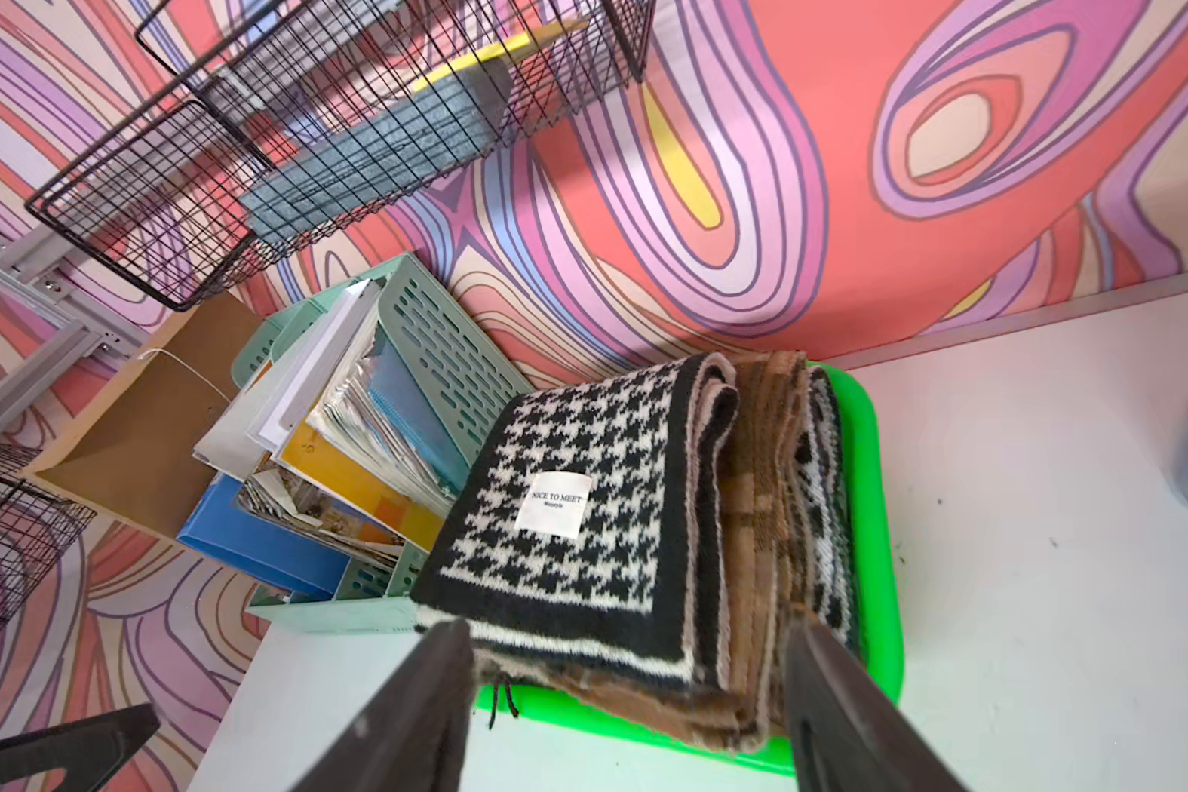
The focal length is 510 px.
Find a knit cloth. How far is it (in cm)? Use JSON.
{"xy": [610, 599], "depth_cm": 28.8}
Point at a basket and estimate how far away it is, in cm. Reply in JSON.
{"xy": [454, 27], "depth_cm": 36.5}
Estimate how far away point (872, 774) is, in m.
0.066
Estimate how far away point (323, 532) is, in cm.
50.2
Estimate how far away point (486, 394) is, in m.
0.578
